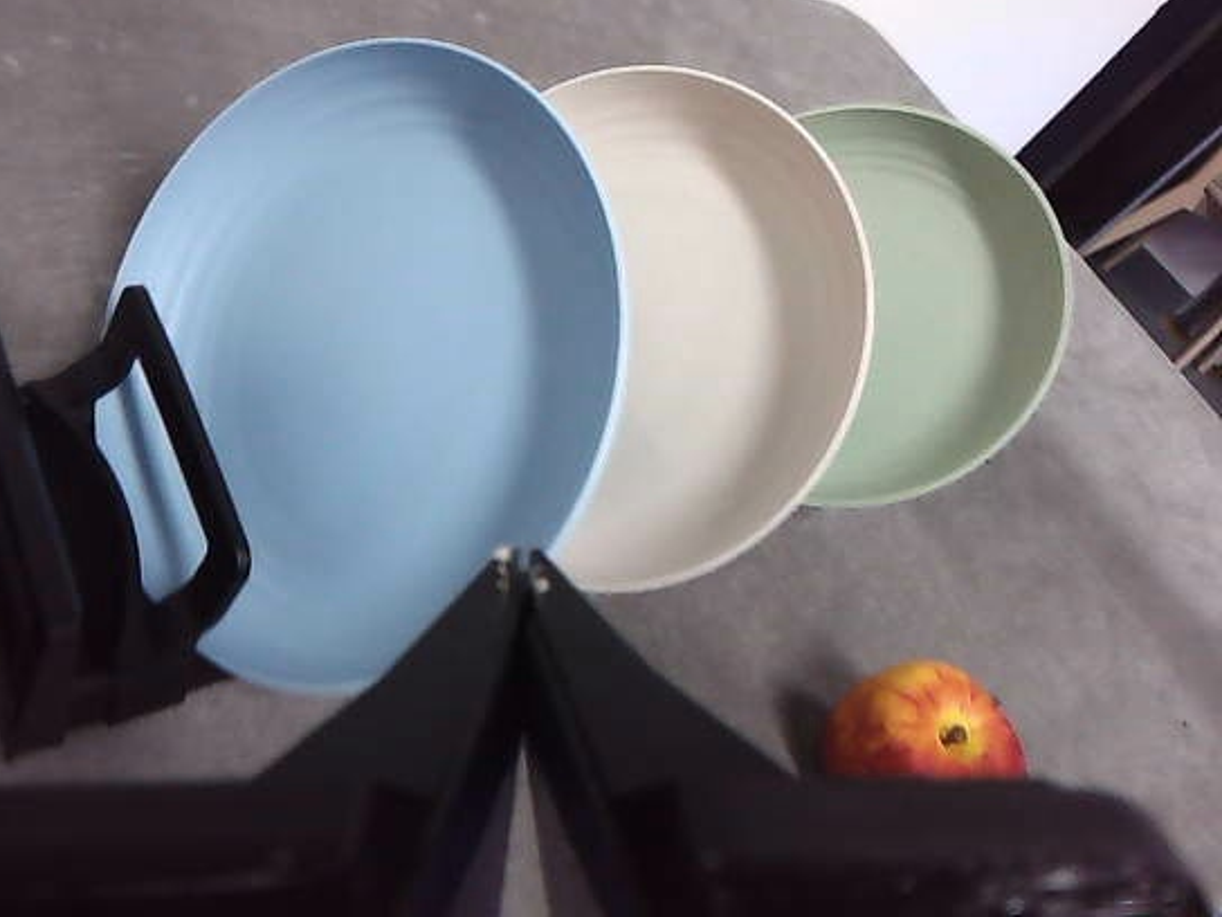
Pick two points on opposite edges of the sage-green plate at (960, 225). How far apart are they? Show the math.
Real size ≈ 18.0 cm
Edges: (933, 115), (942, 484)
Size in the image = √((942 − 933)² + (484 − 115)²) = 369 px
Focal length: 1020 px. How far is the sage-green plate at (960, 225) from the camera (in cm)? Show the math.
Depth = focal length × real size ÷ size in the image = 1020 × 18.0 ÷ 369 = 49.8 cm
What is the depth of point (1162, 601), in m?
0.651
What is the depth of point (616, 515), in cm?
38.6
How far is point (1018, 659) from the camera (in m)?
0.549
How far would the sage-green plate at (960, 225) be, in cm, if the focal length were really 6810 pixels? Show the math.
Depth = focal length × real size ÷ size in the image = 6810 × 18.0 ÷ 369 = 332.2 cm
